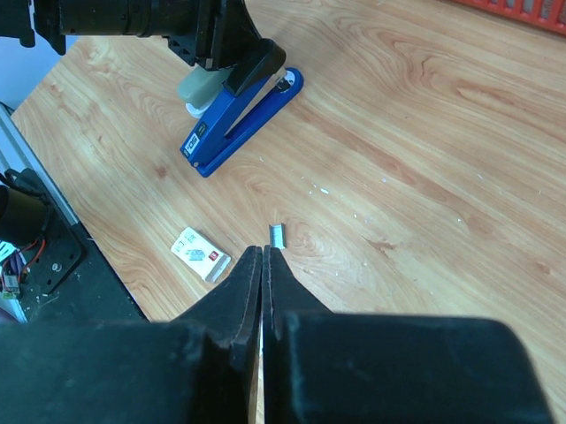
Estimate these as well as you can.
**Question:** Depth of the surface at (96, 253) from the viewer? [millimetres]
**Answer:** Roughly 429mm

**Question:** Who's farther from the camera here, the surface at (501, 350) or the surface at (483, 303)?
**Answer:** The surface at (483, 303)

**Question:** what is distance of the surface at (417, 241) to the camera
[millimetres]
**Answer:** Roughly 314mm

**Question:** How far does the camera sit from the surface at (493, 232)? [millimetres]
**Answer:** Roughly 297mm

